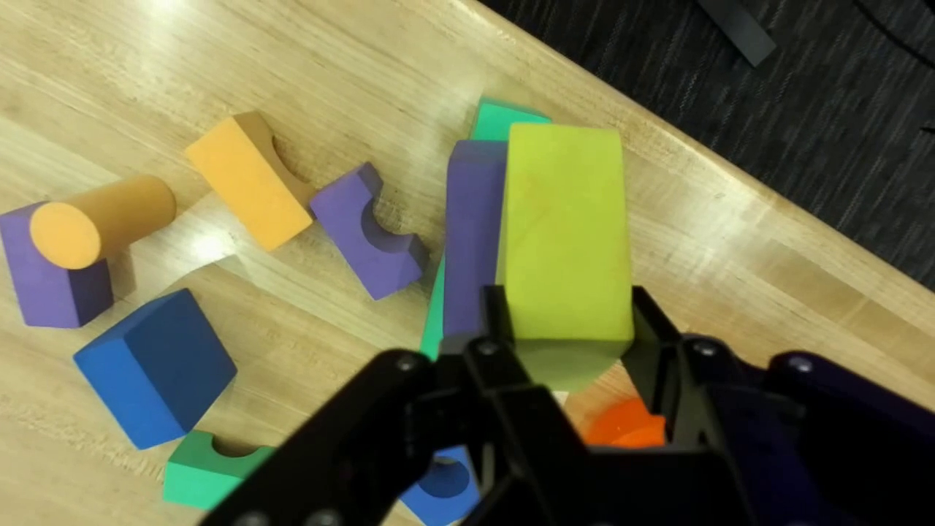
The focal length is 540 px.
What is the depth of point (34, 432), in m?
0.43
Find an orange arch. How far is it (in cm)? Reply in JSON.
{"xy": [253, 183], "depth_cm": 31.7}
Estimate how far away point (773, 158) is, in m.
1.33
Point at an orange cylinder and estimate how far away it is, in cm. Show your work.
Position in the image: (117, 215)
Opposite edges: (95, 189), (115, 255)
Size in pixels = sqrt((115 - 95)**2 + (255 - 189)**2) = 69 px
Real size ~ 3.9 cm
Depth = focal length * real size / size in pixels = 540 * 3.9 / 69 = 30.5 cm
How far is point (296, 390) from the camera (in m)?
0.41
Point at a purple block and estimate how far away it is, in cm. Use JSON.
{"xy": [469, 240], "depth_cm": 20.4}
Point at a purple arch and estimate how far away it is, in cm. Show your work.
Position in the image: (365, 234)
Opposite edges: (336, 180), (406, 287)
Size in pixels = sqrt((406 - 336)**2 + (287 - 180)**2) = 128 px
Real size ~ 7.7 cm
Depth = focal length * real size / size in pixels = 540 * 7.7 / 128 = 32.5 cm
